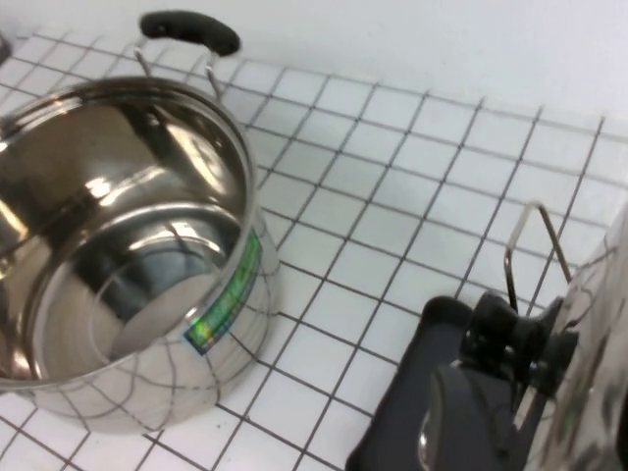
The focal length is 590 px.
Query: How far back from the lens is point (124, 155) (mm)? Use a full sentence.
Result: Point (124, 155) appears at a camera distance of 457mm.
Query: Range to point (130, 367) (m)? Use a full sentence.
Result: Relative to the camera, point (130, 367) sits at a depth of 0.320m.
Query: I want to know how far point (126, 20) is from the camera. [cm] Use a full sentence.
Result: Point (126, 20) is at a depth of 59.7cm.
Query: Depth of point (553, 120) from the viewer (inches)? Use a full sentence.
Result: Relative to the camera, point (553, 120) sits at a depth of 20.5in.
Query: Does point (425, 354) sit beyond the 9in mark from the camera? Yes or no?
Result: yes
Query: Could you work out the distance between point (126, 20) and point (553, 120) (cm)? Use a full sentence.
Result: The distance of point (126, 20) from point (553, 120) is about 41.8cm.
